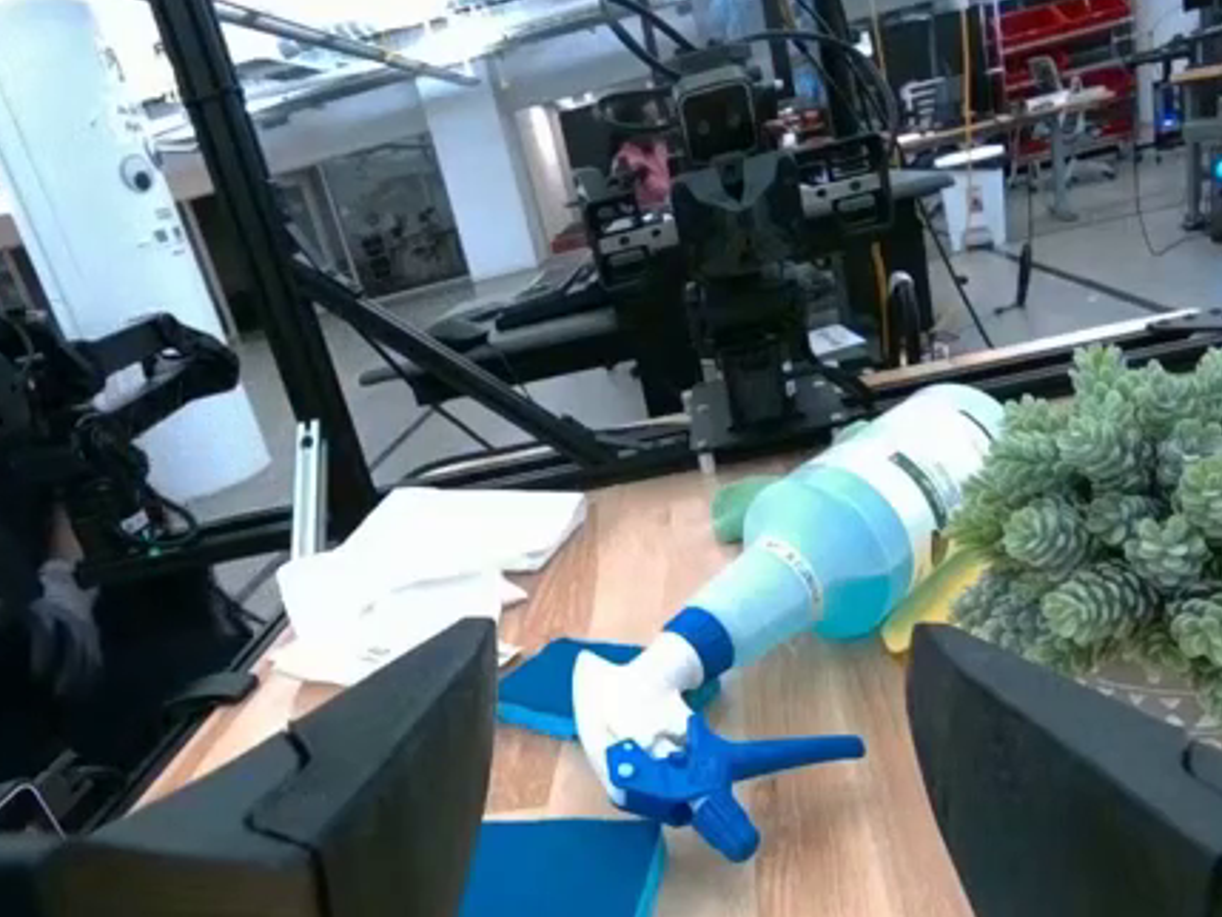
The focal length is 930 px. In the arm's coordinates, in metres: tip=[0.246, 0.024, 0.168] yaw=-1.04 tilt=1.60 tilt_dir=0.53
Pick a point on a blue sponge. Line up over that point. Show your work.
Blue sponge: at (565, 878)
Spot straight below the gripper: below the image
Gap right in the image: about -0.073 m
Gap up in the image: about 0.178 m
Image right, in the arm's axes = (cos(yaw), sin(yaw)) = (cos(-1.04), sin(-1.04)) = (0.506, -0.862)
Image up, in the arm's axes = (-sin(yaw), cos(yaw)) = (0.862, 0.506)
Move = gap right * image right + gap up * image up = -0.073 * (0.506, -0.862) + 0.178 * (0.862, 0.506) = (0.116, 0.153) m
New position = tip + move = (0.246, 0.024) + (0.116, 0.153) = (0.362, 0.177) m
Distance to move = sqrt(0.116^2 + 0.153^2) = 0.192 m
Lined up already (within 0.02 m)? 0.192 >= 0.02, so no
